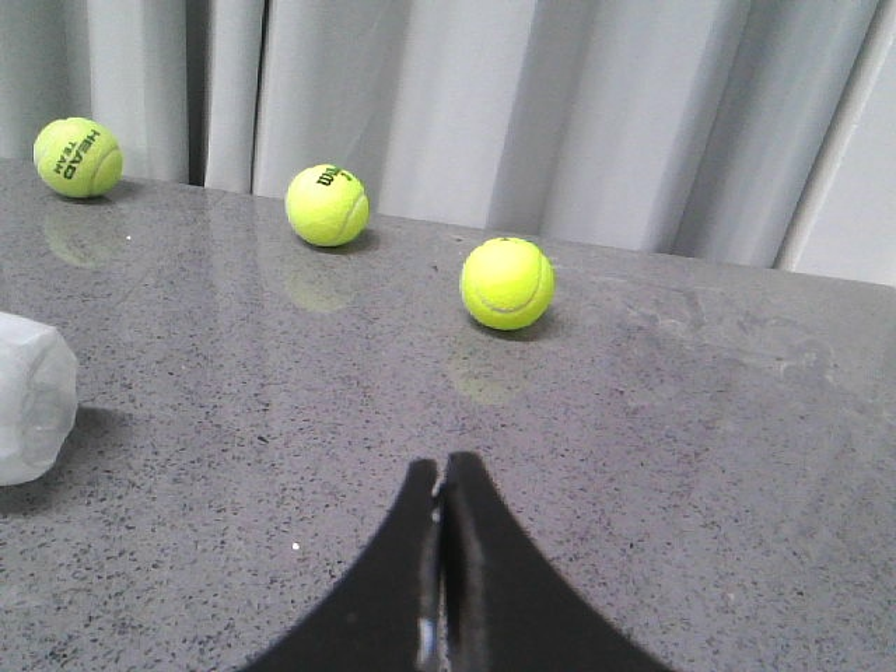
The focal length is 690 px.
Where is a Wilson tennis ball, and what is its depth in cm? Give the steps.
Pixel: (508, 273)
Edges: (459, 284), (553, 284)
Apparent size = 553 - 459 = 94 px
Real size ≈ 6.6 cm
Distance from the camera = focal length · real size / apparent size = 690 · 6.6 / 94 = 48.4 cm
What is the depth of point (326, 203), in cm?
55.3
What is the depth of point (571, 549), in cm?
32.2
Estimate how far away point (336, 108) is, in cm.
64.5
